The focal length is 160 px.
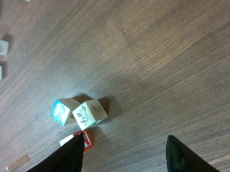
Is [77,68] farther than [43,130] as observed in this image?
No

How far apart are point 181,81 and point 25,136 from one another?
311 mm

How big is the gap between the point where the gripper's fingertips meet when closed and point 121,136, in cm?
12.6

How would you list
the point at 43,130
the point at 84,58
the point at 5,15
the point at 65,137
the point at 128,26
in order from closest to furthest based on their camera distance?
the point at 128,26 → the point at 84,58 → the point at 65,137 → the point at 43,130 → the point at 5,15

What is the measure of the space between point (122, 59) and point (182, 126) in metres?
0.114

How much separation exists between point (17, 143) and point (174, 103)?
32.4cm

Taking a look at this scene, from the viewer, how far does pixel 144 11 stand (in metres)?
0.195

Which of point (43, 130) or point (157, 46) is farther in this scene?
point (43, 130)

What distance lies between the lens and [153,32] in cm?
19.0

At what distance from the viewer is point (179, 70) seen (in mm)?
177

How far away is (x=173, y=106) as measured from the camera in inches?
7.13

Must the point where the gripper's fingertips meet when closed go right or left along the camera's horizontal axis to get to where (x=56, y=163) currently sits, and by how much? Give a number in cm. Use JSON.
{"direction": "left", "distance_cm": 2.9}

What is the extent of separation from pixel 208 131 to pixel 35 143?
0.972 feet

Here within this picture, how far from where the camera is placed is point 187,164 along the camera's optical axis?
62 millimetres

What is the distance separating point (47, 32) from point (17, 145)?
9.43 inches

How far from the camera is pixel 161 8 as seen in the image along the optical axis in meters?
0.185

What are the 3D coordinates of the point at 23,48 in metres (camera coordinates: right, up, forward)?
(-0.179, 0.073, 0.315)

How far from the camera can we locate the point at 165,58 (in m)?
0.184

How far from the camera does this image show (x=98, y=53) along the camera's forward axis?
0.756 ft

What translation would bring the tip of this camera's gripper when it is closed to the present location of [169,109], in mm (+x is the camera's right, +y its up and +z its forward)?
(60, 7, 89)

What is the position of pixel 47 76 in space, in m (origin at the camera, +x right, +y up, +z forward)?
(-0.120, 0.018, 0.284)

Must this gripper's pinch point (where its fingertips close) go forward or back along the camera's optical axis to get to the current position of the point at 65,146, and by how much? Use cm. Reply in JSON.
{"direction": "back", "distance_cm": 1.9}

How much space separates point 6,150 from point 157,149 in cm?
33.6

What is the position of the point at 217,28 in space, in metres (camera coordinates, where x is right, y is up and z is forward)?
(0.110, 0.061, 0.157)

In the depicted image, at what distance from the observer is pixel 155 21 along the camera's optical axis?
18.9cm

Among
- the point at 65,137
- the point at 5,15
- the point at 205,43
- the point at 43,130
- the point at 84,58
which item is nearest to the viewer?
the point at 205,43

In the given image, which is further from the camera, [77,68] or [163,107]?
[77,68]
